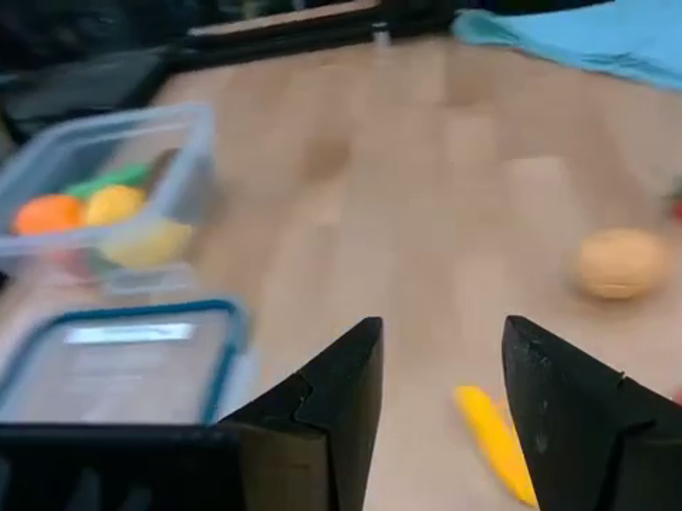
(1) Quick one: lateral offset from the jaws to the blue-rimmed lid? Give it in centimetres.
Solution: 18.6 cm to the left
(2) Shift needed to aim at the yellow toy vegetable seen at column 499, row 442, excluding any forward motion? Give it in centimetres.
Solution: 3.7 cm to the right and 10.6 cm down
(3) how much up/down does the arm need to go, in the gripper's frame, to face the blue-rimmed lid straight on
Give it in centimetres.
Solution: 10.9 cm down
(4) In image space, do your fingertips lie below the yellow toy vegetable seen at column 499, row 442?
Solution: no
